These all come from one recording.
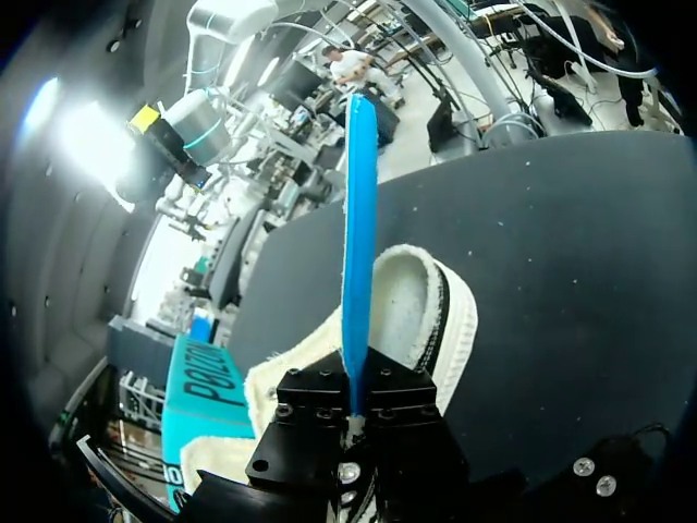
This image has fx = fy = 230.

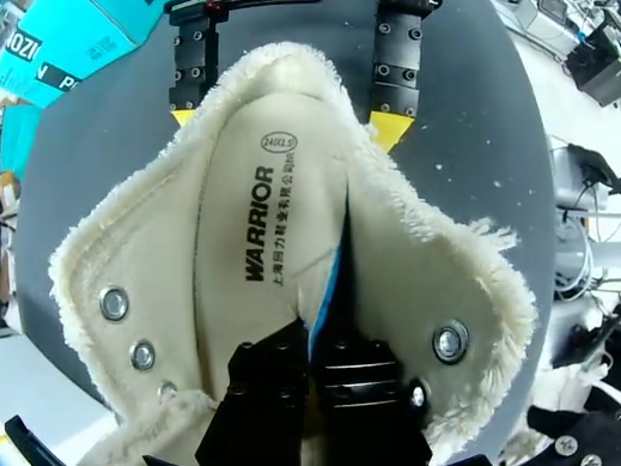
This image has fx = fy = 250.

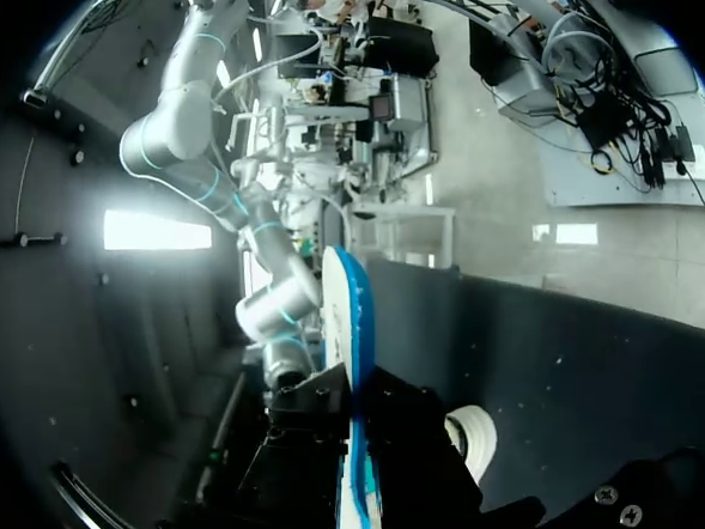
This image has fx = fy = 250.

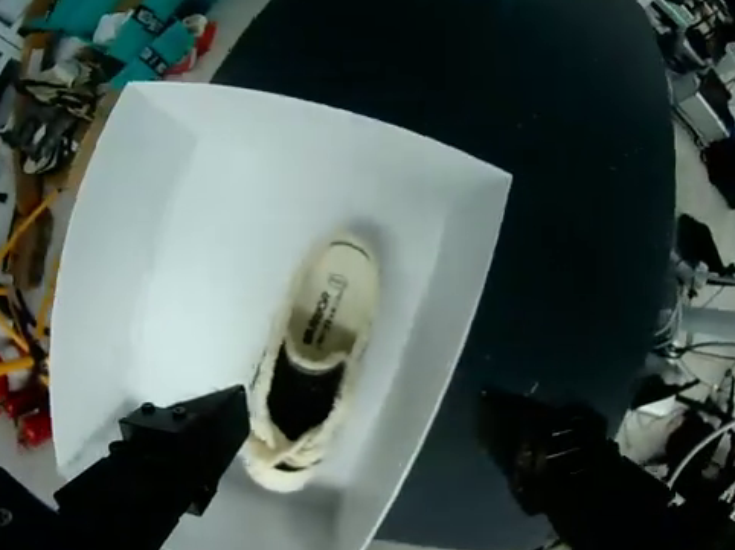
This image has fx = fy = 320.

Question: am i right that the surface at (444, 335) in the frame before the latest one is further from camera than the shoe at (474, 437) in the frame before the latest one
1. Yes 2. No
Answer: 1

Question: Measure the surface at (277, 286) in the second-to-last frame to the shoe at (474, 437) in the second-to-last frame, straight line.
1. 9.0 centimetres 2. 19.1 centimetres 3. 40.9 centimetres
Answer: 3

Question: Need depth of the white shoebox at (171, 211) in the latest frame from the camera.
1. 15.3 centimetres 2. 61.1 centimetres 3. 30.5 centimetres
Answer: 3

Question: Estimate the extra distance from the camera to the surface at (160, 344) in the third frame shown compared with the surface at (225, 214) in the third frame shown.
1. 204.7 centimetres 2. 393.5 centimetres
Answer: 1

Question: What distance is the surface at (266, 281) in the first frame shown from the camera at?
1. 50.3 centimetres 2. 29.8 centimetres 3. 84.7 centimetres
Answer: 1

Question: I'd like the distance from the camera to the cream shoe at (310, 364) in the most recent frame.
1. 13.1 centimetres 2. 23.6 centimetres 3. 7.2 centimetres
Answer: 2

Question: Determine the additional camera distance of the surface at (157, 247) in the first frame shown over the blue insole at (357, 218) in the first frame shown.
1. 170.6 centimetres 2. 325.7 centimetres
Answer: 2

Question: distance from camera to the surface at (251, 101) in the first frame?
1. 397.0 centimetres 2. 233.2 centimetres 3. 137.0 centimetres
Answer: 1

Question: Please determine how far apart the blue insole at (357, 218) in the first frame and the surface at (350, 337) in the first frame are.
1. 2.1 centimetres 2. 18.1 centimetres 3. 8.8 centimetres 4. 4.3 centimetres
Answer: 4

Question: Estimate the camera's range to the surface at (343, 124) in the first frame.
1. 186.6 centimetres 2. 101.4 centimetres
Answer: 1

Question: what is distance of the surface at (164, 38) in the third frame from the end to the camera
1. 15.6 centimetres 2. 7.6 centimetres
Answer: 1

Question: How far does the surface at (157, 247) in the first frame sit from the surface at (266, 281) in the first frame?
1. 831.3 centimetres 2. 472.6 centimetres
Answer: 2

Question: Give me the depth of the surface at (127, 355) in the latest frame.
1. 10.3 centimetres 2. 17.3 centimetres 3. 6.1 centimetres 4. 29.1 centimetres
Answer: 4

